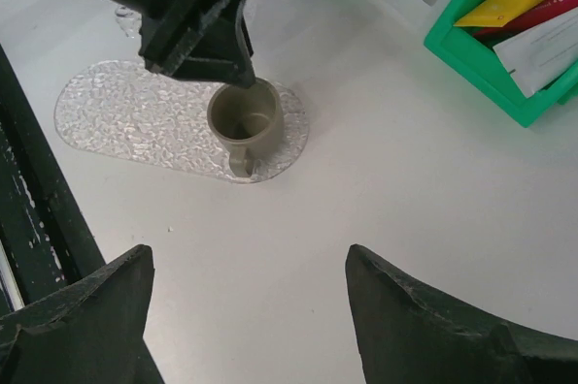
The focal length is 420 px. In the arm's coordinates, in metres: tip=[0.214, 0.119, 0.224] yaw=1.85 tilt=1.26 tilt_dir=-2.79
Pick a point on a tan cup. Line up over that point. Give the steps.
Tan cup: at (246, 118)
Going straight down, the gripper lands at: (310, 314)
Offset right in the image ≈ -0.050 m
Offset up in the image ≈ 0.184 m
Image right, in the arm's axes = (cos(yaw), sin(yaw)) = (cos(1.85), sin(1.85)) = (-0.276, 0.961)
Image up, in the arm's axes = (-sin(yaw), cos(yaw)) = (-0.961, -0.276)
Move = offset right × image right + offset up × image up = -0.050 × (-0.276, 0.961) + 0.184 × (-0.961, -0.276) = (-0.163, -0.099) m
Target = tip + move = (0.214, 0.119) + (-0.163, -0.099) = (0.051, 0.020) m
Length of the move = √((-0.163)² + (-0.099)²) = 0.191 m
Lined up to begin with (within 0.02 m)? 0.191 ≥ 0.02, so no
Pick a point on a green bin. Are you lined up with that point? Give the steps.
Green bin: at (472, 59)
Going straight down, the gripper lands at: (310, 314)
Offset right in the image ≈ 0.152 m
Offset up in the image ≈ 0.205 m
Image right, in the arm's axes = (cos(yaw), sin(yaw)) = (cos(1.85), sin(1.85)) = (-0.276, 0.961)
Image up, in the arm's axes = (-sin(yaw), cos(yaw)) = (-0.961, -0.276)
Move = offset right × image right + offset up × image up = 0.152 × (-0.276, 0.961) + 0.205 × (-0.961, -0.276) = (-0.239, 0.089) m
Target = tip + move = (0.214, 0.119) + (-0.239, 0.089) = (-0.025, 0.208) m
Length of the move = √((-0.239)² + 0.089²) = 0.255 m
Lined up (within 0.02 m)? 0.255 ≥ 0.02, so no
